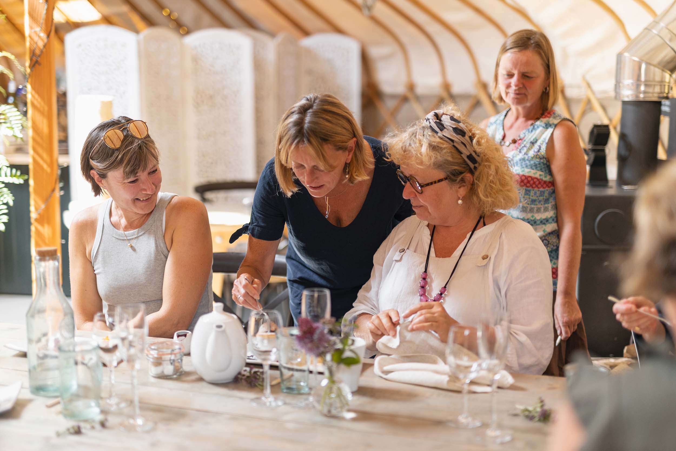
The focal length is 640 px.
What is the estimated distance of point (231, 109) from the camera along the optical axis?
4.20m

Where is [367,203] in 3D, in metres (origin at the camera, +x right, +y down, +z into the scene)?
(0.08, -0.06, 1.64)

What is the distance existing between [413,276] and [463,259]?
12cm

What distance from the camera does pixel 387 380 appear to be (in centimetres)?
119

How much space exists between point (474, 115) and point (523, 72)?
110 inches

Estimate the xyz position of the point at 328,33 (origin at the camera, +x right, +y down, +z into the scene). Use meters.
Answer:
(-0.07, -1.36, 4.54)

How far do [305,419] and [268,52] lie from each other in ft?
11.6

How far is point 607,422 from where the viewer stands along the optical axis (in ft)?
2.26

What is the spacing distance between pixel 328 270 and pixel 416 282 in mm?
345

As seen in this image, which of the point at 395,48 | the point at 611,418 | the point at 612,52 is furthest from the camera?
the point at 395,48

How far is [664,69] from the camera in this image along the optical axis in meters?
2.59

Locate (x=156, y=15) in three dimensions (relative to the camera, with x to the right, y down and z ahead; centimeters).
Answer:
(-138, -160, 486)

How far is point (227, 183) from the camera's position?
4035 mm

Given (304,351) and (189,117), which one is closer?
(304,351)

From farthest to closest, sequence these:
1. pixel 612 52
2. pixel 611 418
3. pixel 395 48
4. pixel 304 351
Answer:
pixel 395 48, pixel 612 52, pixel 304 351, pixel 611 418

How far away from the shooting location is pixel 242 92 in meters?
4.16

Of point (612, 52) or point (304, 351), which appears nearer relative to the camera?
point (304, 351)

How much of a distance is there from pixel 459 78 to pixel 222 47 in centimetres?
167

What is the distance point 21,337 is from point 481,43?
3725 mm

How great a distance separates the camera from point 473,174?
143cm

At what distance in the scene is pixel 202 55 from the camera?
414 centimetres

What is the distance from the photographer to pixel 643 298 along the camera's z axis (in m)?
1.25

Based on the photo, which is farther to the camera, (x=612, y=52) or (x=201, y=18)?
(x=201, y=18)
